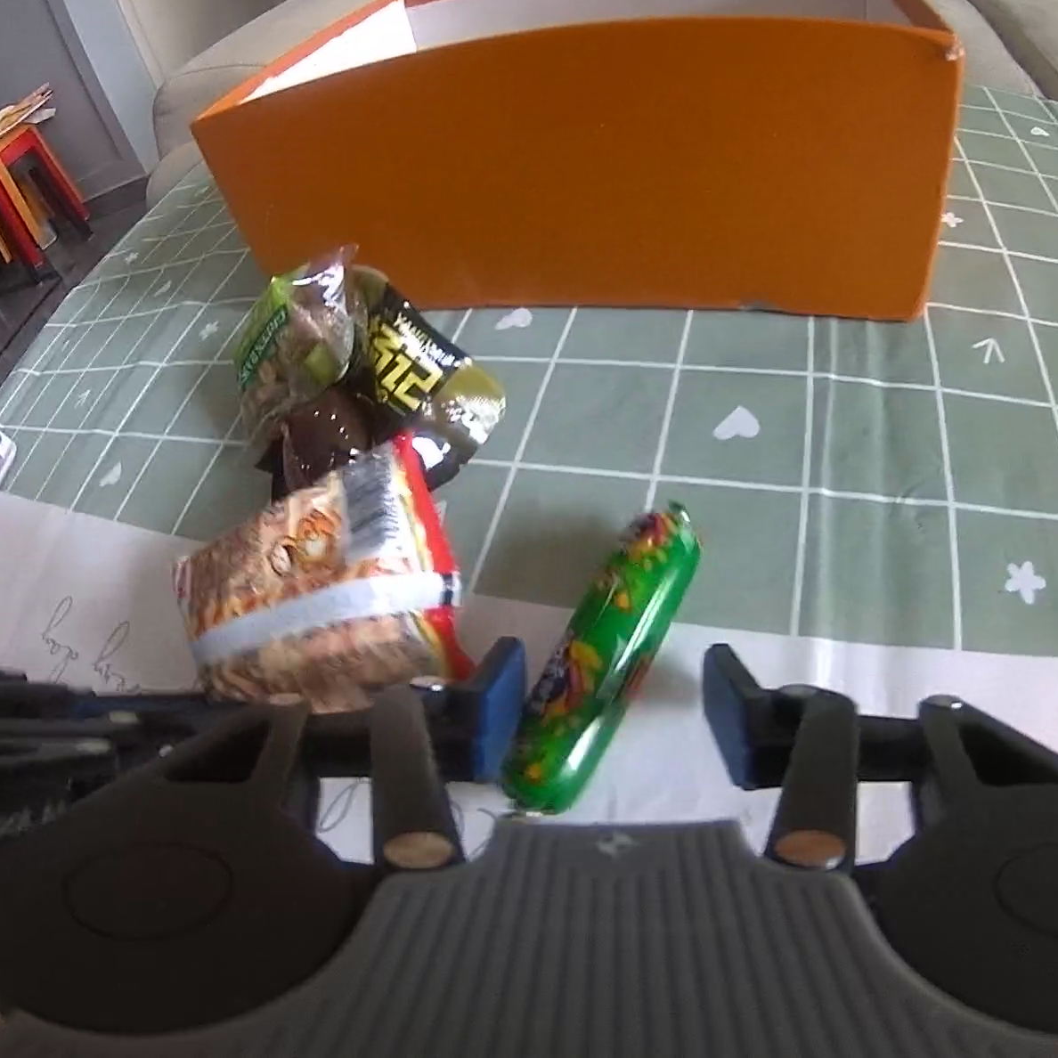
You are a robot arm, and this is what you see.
which is narrower irl: the open orange box at (609, 168) or the green sausage-shaped snack at (609, 658)?
Answer: the green sausage-shaped snack
Pretend the robot grabs the open orange box at (609, 168) and brings it to the green checked cloth at (983, 435). Does the gripper carry it left or right in the frame?
Answer: right
Taking the green checked cloth at (983, 435) as the reference point, is the green sausage-shaped snack at (609, 658) to the right or to the left in the picture?
Answer: left
Suppose the open orange box at (609, 168) doesn't move. Would the green sausage-shaped snack at (609, 658) have to travel farther from the camera or closer to the camera to reach it?
Answer: farther
When the green sausage-shaped snack at (609, 658) is moved over to the green checked cloth at (983, 435), does it end up farther from the camera or closer to it?
Answer: farther
